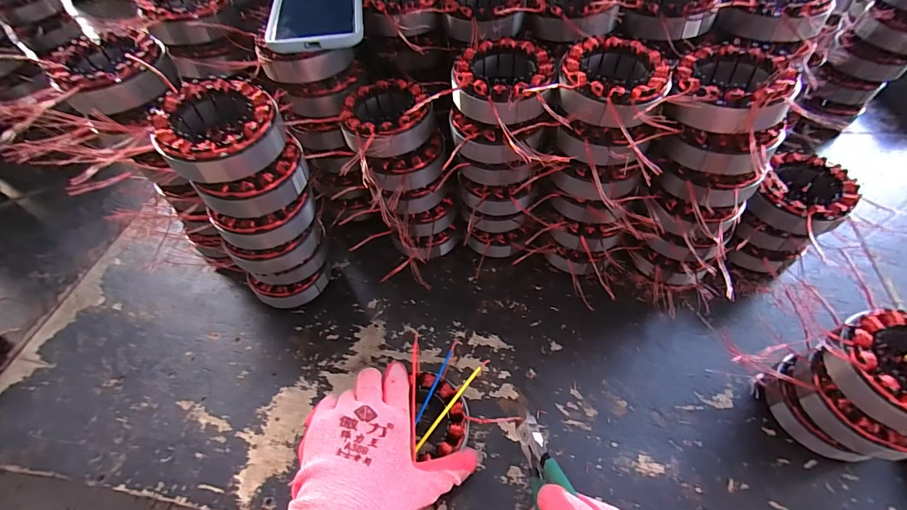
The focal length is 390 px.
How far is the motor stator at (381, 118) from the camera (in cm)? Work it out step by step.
Opposite edges: (339, 118), (434, 118)
Actual size ≈ 8.9 cm
Apparent size = 434 - 339 = 95 px
Distance = focal length · actual size / apparent size = 390 · 8.9 / 95 = 36.5 cm
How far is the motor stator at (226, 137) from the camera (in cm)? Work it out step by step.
Opposite edges: (150, 133), (286, 133)
Actual size ≈ 10.4 cm
Apparent size = 286 - 150 = 136 px
Distance = focal length · actual size / apparent size = 390 · 10.4 / 136 = 29.8 cm
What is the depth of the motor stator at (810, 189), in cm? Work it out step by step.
Opposite edges: (770, 160), (856, 206)
Actual size ≈ 9.7 cm
Apparent size = √((856 - 770)² + (206 - 160)²) = 98 px
Distance = focal length · actual size / apparent size = 390 · 9.7 / 98 = 38.6 cm
